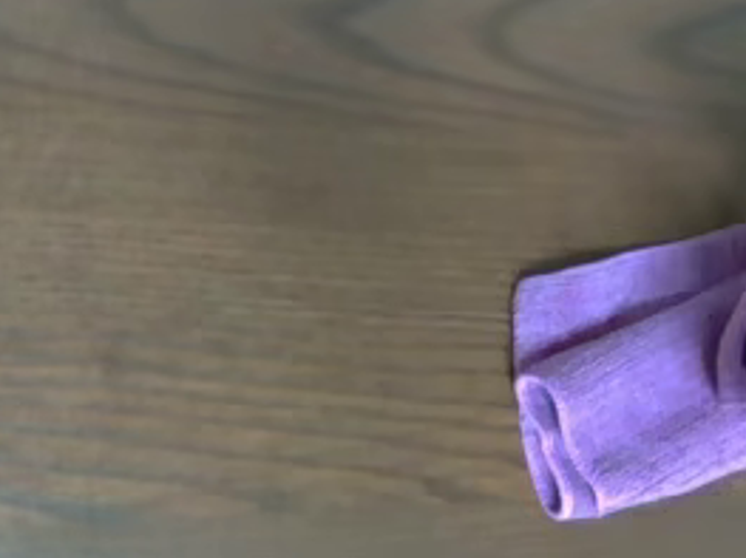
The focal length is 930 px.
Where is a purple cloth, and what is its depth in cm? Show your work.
Pixel: (648, 420)
Opposite edges: (657, 248), (740, 468)
Apparent size = √((740 − 657)² + (468 − 248)²) = 235 px
Physical size ≈ 11.7 cm
Distance = focal length × physical size ÷ apparent size = 930 × 11.7 ÷ 235 = 46.3 cm
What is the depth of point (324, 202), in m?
0.46
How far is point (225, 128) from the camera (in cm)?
45.7
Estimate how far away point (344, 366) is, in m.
0.44
